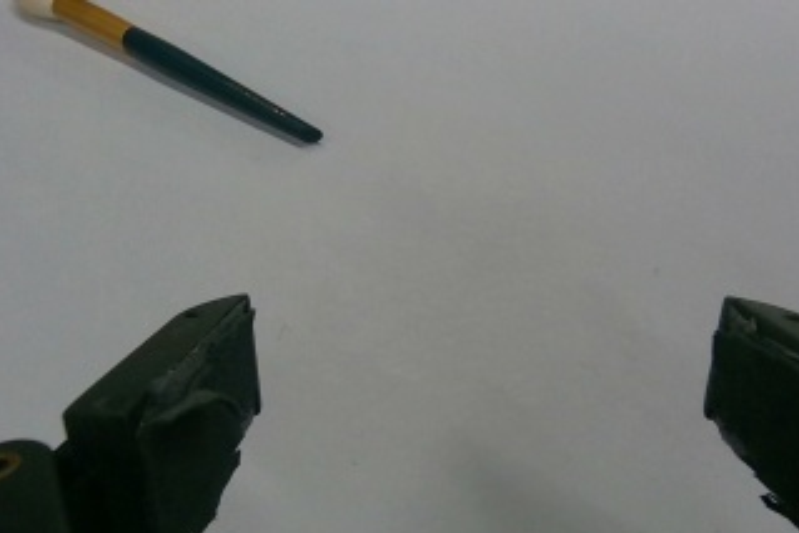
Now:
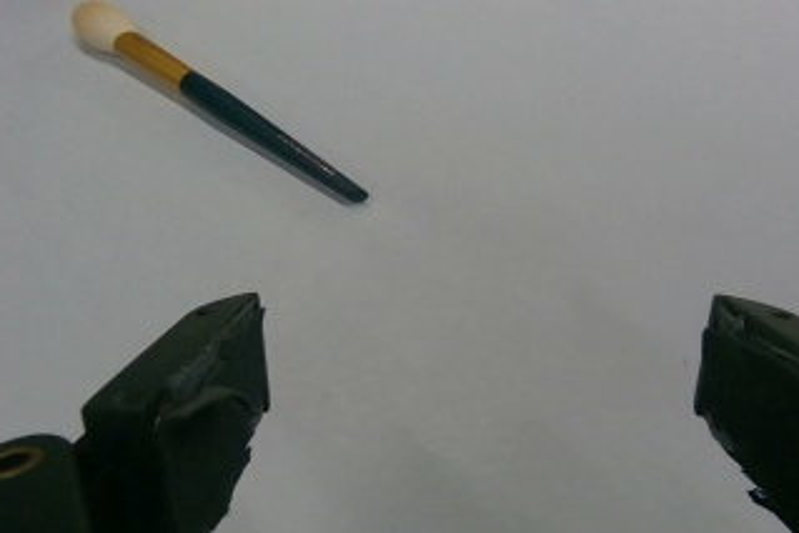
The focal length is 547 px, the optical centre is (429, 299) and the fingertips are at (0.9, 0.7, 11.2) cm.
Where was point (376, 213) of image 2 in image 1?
[333, 155]
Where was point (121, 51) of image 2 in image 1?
[60, 14]
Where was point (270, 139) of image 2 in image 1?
[217, 87]
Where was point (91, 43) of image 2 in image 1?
[29, 10]
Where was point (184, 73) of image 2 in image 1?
[125, 30]
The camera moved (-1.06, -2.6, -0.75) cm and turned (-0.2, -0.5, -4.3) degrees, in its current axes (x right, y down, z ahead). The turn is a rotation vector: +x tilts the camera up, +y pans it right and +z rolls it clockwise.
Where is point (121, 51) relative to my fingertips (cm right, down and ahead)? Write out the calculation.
Same point in image 1: (60, 14)
Lens distortion: small
Corrected for the turn = (60, 14) rotated by (0.2, 0.5, 4.3) degrees = (89, -13)
Disparity in y = -13 - 51 = -64 px
Pixels from centre = -13 - 299 = -312 px
Depth = (focal length × move down - pixels from centre × move ahead) / disparity = (547 × (-2.6) - (-312) × (-0.75)) / (-64) = (-1422.2 - 234) / (-64) = -1656.2 / (-64) = 25.9 cm
Right of the camera ≈ -14.8 cm
Down from the camera ≈ -11.9 cm
From the fingertips = (right, down, depth) - fingertips = (-14.8, -11.9, 25.9) - (0.9, 0.7, 11.2) = (-15.7, -12.6, 14.7) cm
Would the fingertips close on that exact spot? no
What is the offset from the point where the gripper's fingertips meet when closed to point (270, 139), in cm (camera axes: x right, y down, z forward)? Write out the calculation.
Same point in image 1: (217, 87)
Lens distortion: small
Corrected for the turn = (217, 87) rotated by (0.2, 0.5, 4.3) degrees = (239, 70)
Disparity in y = 70 - 139 = -69 px
Pixels from centre = 70 - 299 = -229 px
Depth = (focal length × move down - pixels from centre × move ahead) / disparity = (547 × (-2.6) - (-229) × (-0.75)) / (-69) = (-1422.2 - 171.75) / (-69) = -1593.95 / (-69) = 23.1 cm
Right of the camera = (x - centre x) × depth / focal length = (270 - 429) × 23.1 / 547 = -6.7 cm
Down from the camera = (y - centre y) × depth / focal length = (139 - 299) × 23.1 / 547 = -6.8 cm
From the fingertips = (right, down, depth) - fingertips = (-6.7, -6.8, 23.1) - (0.9, 0.7, 11.2) = (-7.6, -7.5, 11.9) cm
Would the fingertips close on that exact spot? no
